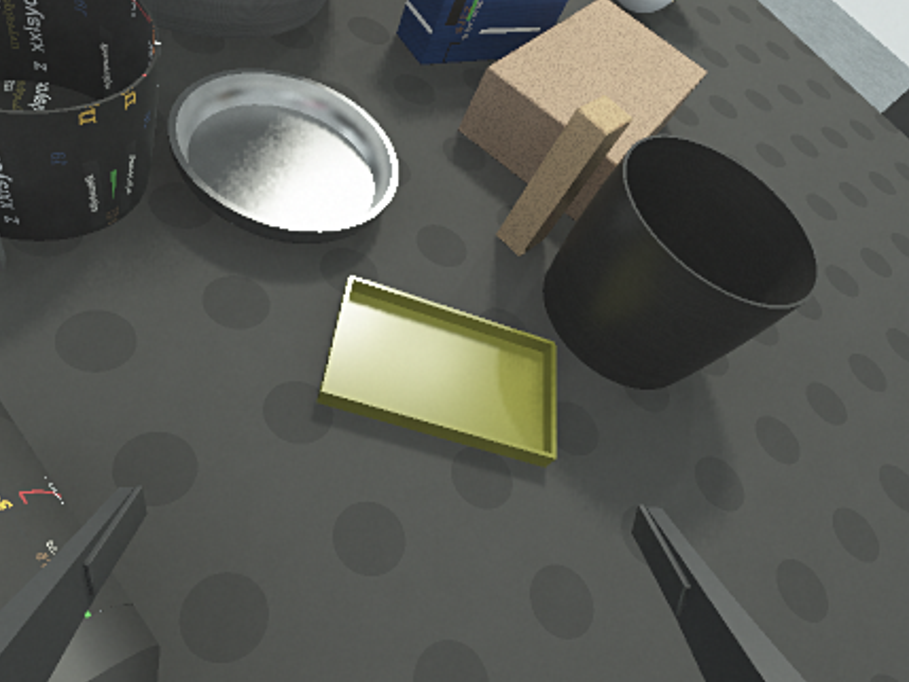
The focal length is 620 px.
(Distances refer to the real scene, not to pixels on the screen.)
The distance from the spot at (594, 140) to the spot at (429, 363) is 5 inches.
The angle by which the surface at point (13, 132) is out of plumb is 1 deg.
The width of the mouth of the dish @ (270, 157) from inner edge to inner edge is 4 inches.
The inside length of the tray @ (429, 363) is 4 inches.
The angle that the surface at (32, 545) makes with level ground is 37 deg.
